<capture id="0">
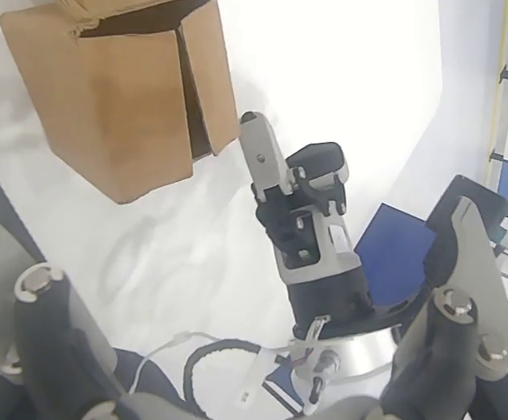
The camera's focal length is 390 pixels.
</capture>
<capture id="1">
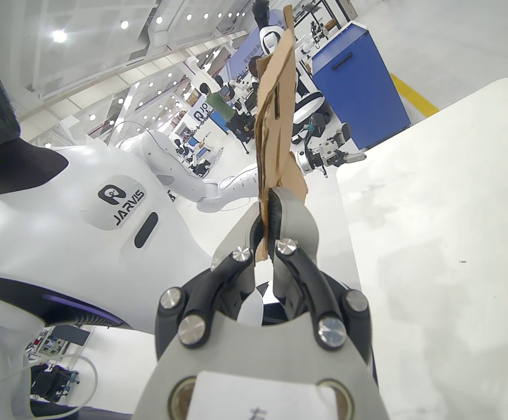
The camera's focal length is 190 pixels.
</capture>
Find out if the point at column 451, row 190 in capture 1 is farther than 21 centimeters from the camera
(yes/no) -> Yes
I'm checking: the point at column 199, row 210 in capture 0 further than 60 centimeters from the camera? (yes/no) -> No
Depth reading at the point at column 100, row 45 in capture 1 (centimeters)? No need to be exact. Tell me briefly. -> Approximately 373 centimeters.
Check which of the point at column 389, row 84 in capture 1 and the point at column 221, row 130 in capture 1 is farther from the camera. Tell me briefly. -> Probably the point at column 221, row 130 in capture 1.
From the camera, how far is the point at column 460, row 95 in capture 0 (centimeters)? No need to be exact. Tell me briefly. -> About 297 centimeters from the camera.
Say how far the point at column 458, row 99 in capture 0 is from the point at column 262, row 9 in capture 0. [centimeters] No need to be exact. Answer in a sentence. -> It's about 317 centimeters.
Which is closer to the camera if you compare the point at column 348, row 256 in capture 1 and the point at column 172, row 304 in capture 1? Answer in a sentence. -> The point at column 172, row 304 in capture 1 sits closer.
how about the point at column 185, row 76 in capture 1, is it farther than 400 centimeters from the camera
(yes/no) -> Yes
